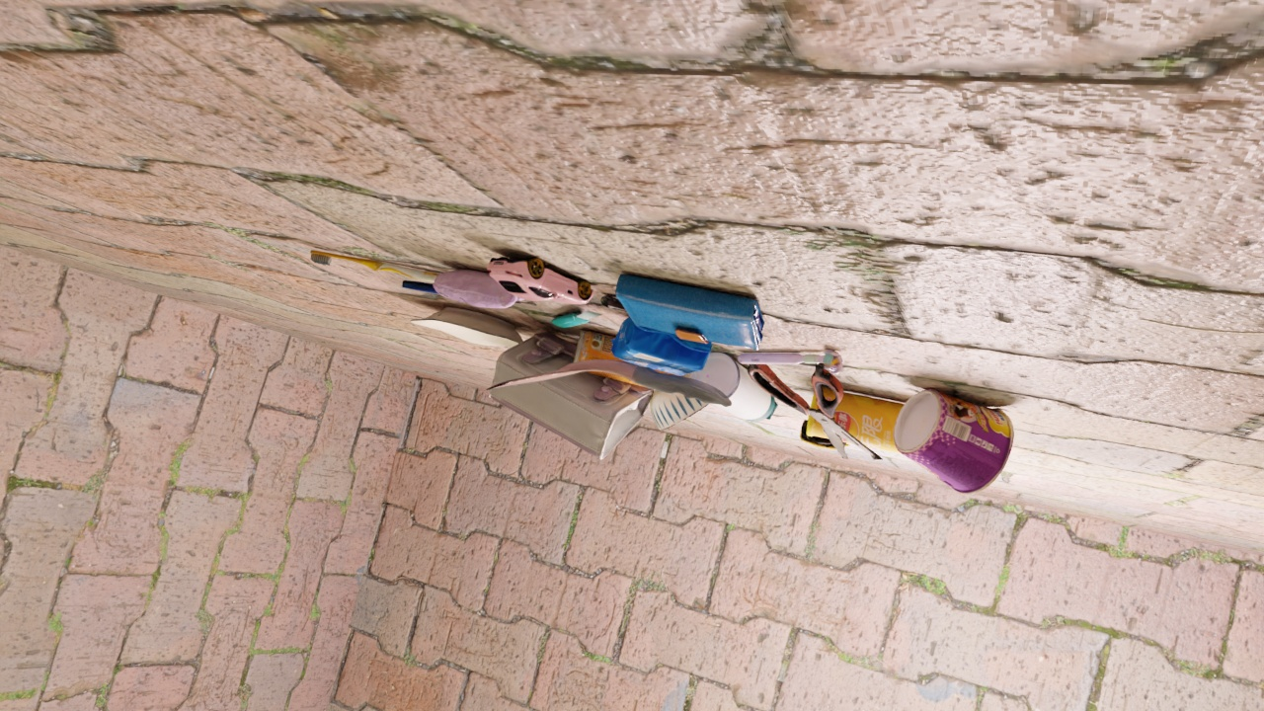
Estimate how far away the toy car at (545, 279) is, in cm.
90.3
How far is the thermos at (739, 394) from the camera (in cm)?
127.0
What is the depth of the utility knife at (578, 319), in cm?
113.5
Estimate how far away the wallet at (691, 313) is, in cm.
86.2
